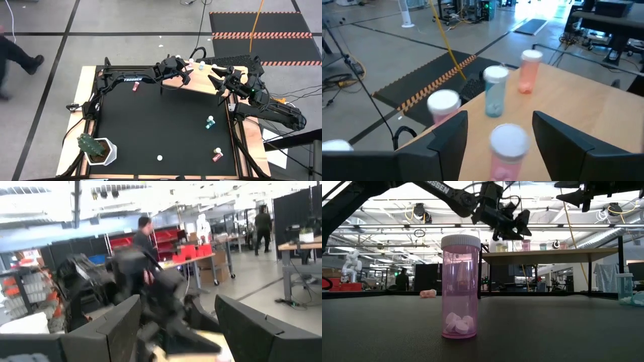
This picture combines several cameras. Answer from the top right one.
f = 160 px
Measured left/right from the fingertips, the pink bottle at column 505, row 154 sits 0.003 metres right.
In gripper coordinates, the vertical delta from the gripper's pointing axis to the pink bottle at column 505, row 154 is 0.015 metres down.
